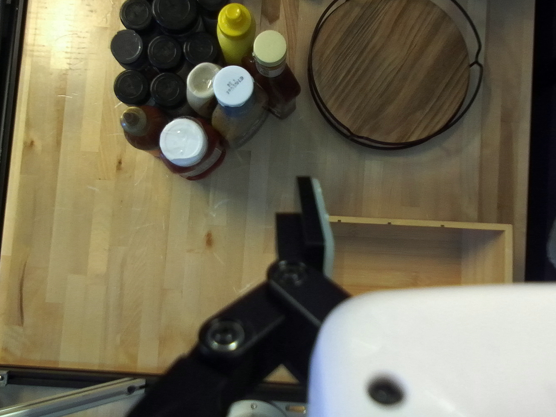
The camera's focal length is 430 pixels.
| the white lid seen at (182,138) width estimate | 2.2 inches |
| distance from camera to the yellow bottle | 19.7 inches |
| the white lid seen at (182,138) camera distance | 19.4 inches |
